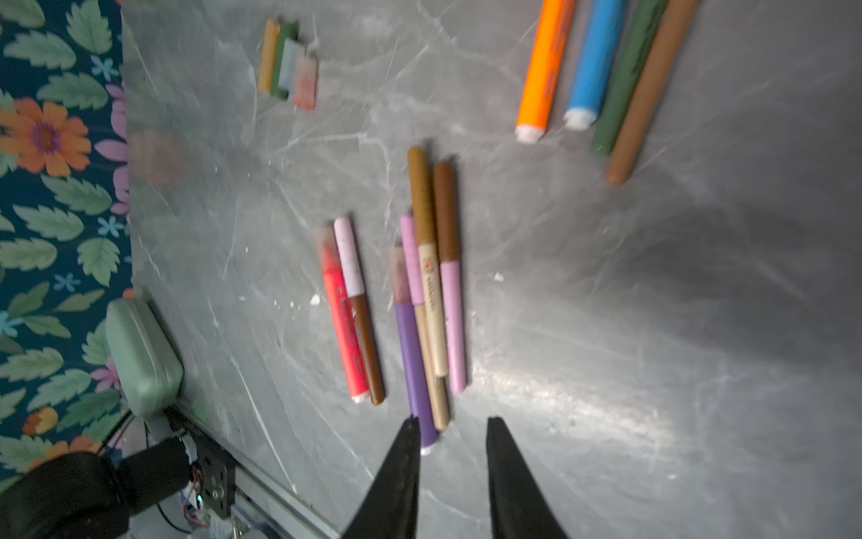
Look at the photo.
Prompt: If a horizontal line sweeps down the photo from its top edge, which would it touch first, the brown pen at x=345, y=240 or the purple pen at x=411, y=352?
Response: the brown pen

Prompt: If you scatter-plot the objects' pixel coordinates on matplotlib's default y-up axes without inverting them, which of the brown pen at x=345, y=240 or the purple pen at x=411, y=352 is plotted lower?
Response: the brown pen

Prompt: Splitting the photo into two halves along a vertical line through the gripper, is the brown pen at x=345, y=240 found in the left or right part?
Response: left

